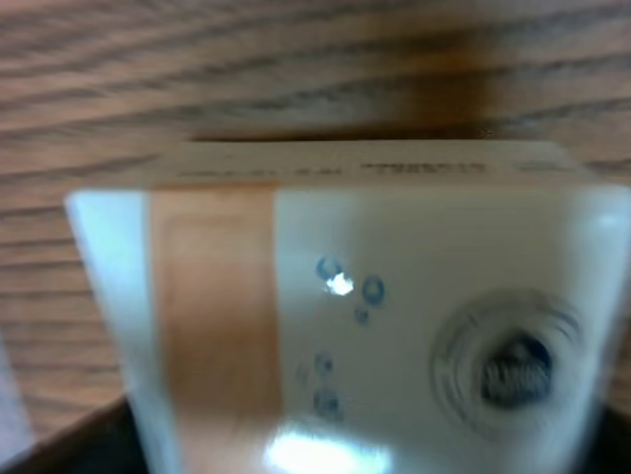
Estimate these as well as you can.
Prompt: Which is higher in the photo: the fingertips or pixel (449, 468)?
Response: The fingertips

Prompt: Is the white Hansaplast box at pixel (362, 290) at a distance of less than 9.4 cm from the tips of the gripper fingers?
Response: Yes

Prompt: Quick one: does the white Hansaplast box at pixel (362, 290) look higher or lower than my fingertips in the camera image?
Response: Higher

